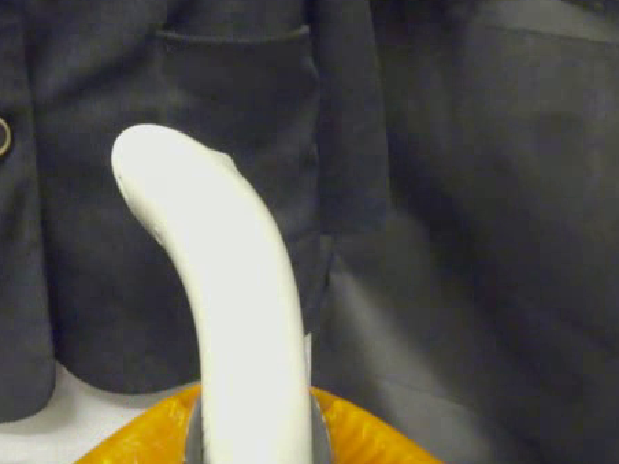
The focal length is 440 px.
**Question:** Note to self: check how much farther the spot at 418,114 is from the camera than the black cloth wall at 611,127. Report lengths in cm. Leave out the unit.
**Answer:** 16.9

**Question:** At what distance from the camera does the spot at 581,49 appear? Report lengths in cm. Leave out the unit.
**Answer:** 30.6

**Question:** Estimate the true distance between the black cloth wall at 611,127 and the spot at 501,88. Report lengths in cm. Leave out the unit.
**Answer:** 12.6

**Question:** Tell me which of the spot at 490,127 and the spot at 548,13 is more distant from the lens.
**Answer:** spot at 490,127

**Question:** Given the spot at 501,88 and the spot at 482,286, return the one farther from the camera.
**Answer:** spot at 482,286

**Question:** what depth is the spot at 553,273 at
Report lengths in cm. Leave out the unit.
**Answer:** 41.5

